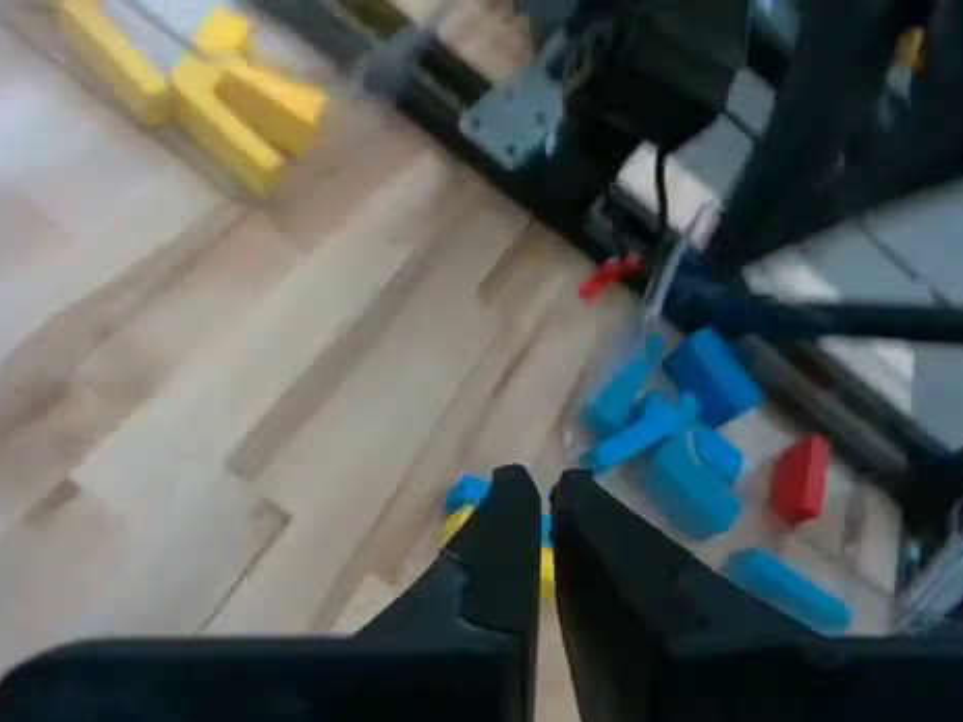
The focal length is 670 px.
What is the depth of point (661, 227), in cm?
50.8
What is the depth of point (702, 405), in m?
0.449
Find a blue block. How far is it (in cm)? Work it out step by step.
Position in the image: (758, 571)
Edges: (731, 556), (848, 626)
Size in pixels = √((848 - 731)² + (626 - 556)²) = 136 px
Actual size ≈ 8.2 cm
Distance from the camera = focal length · actual size / size in pixels = 670 · 8.2 / 136 = 40.4 cm
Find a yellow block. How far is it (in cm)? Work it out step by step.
Position in the image: (210, 121)
Edges: (177, 67), (269, 190)
Size in pixels = √((269 - 177)² + (190 - 67)²) = 154 px
Actual size ≈ 8.6 cm
Distance from the camera = focal length · actual size / size in pixels = 670 · 8.6 / 154 = 37.4 cm
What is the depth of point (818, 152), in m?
0.174
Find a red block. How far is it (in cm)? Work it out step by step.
Position in the image: (804, 459)
Edges: (794, 526), (803, 441)
Size in pixels = √((803 - 794)² + (526 - 441)²) = 85 px
Actual size ≈ 5.9 cm
Distance from the camera = focal length · actual size / size in pixels = 670 · 5.9 / 85 = 46.5 cm
